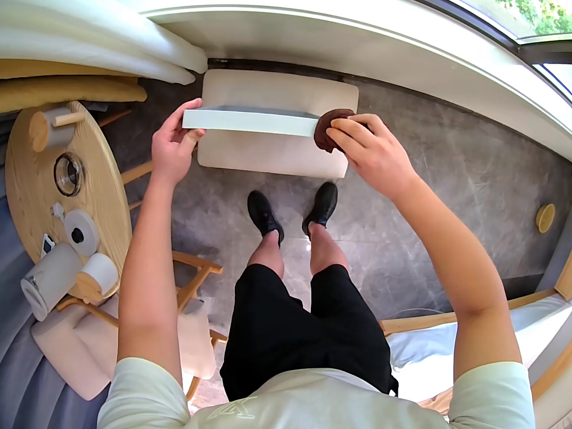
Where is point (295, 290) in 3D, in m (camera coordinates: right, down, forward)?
(0.047, 0.434, 1.424)

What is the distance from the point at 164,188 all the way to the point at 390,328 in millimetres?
1250

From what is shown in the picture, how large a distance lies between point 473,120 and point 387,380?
53.15 inches

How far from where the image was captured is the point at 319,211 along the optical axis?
1.151 meters

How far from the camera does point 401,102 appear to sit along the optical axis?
3.526 feet

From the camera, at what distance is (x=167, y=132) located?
364mm

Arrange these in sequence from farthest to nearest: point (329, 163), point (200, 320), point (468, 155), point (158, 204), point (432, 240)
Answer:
point (468, 155) → point (200, 320) → point (329, 163) → point (158, 204) → point (432, 240)

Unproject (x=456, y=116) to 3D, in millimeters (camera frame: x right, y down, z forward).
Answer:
(892, -514, 1052)

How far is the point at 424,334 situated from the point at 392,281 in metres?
0.434

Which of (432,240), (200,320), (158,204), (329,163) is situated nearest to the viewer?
(432,240)

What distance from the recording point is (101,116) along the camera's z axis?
97.9 cm

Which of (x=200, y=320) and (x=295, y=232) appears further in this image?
(x=295, y=232)

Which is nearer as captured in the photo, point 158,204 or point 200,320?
point 158,204

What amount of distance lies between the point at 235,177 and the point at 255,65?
0.522m

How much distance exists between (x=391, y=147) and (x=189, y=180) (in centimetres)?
108.7

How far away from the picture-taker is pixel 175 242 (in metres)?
1.359

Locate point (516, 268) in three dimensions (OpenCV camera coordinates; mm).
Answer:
(1952, 514, 1481)

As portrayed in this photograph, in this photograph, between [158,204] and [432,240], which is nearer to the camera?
[432,240]

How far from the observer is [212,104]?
0.695 meters

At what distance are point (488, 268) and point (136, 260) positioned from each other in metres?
0.519

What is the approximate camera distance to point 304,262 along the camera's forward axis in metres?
1.312

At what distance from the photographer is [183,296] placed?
100.4 cm

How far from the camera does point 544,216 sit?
1225 mm
